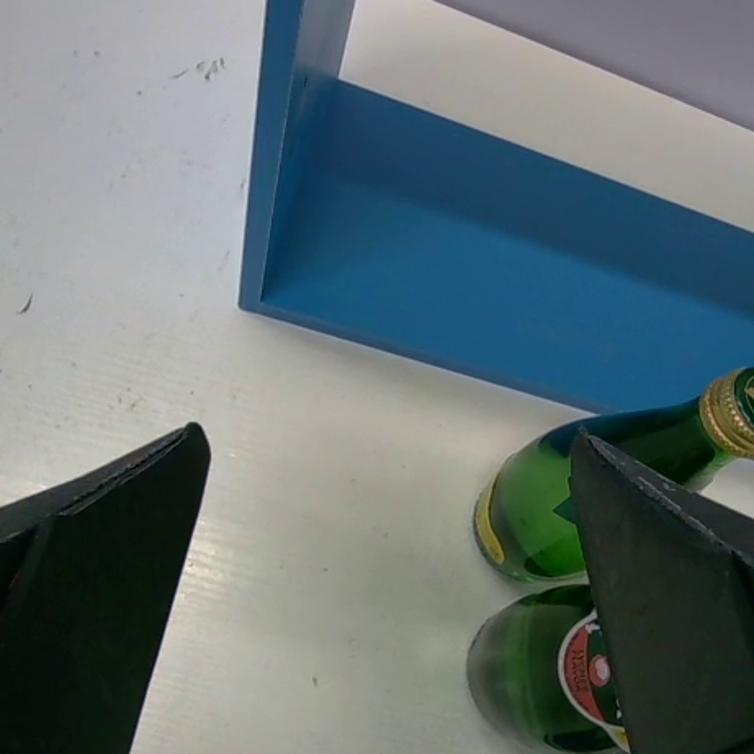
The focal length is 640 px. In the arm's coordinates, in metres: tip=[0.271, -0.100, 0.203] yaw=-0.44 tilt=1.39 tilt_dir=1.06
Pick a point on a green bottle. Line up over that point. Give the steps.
Green bottle: at (746, 416)
Where the gripper would land: (275, 584)
Gap right in the image ≈ 0.115 m
Gap up in the image ≈ 0.026 m
Image right, in the arm's axes = (cos(yaw), sin(yaw)) = (cos(-0.44), sin(-0.44)) = (0.905, -0.426)
Image up, in the arm's axes = (-sin(yaw), cos(yaw)) = (0.426, 0.905)
Move = gap right × image right + gap up × image up = 0.115 × (0.905, -0.426) + 0.026 × (0.426, 0.905) = (0.115, -0.025) m
New position = tip + move = (0.271, -0.100) + (0.115, -0.025) = (0.386, -0.125) m
Distance to move = √(0.115² + (-0.025)²) = 0.118 m
Lined up already (within 0.02 m)? 0.118 ≥ 0.02, so no
